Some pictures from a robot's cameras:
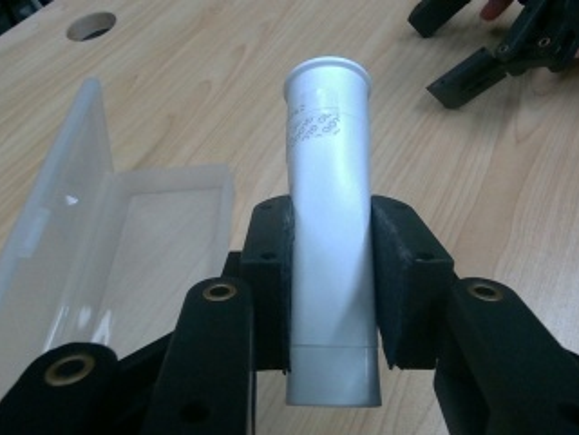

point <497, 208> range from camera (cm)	21.2
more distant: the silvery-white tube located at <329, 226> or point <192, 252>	point <192, 252>
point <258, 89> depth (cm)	29.3
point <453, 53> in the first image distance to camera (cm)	28.8
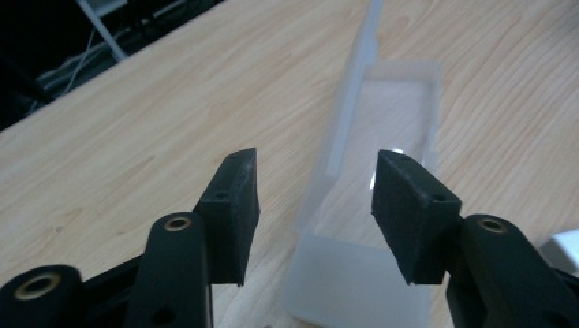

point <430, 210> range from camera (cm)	7.4
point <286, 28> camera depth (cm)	35.4
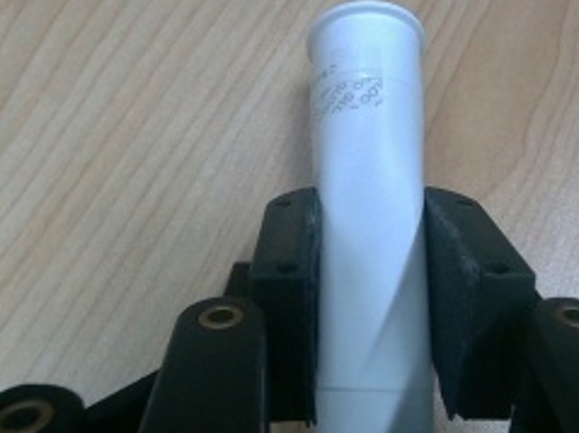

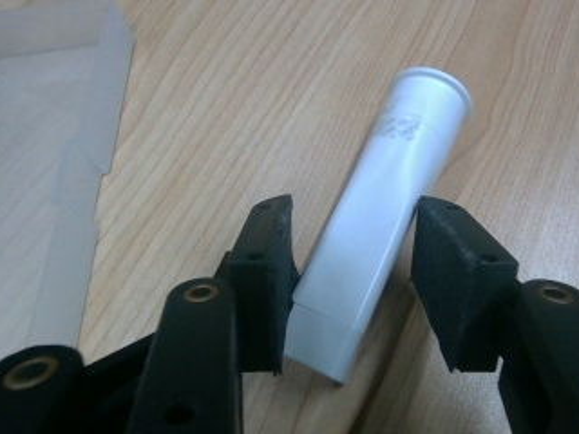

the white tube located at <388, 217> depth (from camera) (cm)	9.5
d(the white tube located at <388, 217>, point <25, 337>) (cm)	11.3
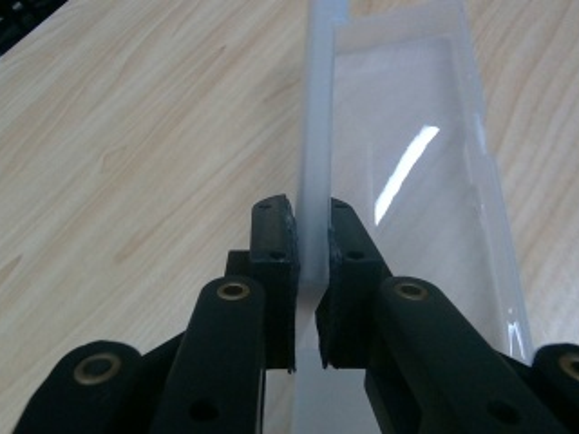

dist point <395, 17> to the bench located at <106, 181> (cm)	19.0
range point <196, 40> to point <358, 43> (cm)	11.0
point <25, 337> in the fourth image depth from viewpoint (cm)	12.4
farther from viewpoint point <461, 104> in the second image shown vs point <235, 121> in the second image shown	point <235, 121> in the second image shown
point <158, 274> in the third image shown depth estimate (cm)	11.5
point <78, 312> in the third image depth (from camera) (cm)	11.3
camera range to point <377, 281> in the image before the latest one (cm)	9.5
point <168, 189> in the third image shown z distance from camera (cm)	12.3
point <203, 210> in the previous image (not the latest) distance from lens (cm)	13.3
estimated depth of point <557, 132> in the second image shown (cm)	20.3
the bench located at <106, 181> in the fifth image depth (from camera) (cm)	21.9
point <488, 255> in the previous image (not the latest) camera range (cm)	6.8
